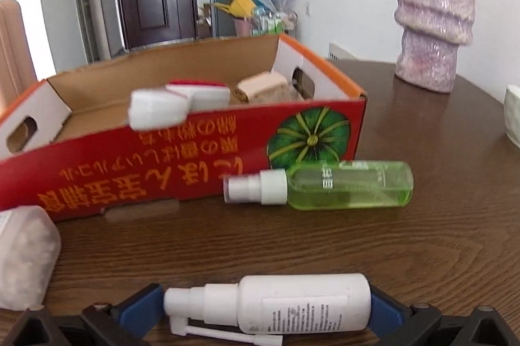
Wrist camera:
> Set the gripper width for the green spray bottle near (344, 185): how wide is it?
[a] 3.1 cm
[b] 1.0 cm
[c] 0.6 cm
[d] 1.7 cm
[a]
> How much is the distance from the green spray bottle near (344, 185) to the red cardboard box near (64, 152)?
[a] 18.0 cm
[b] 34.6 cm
[a]
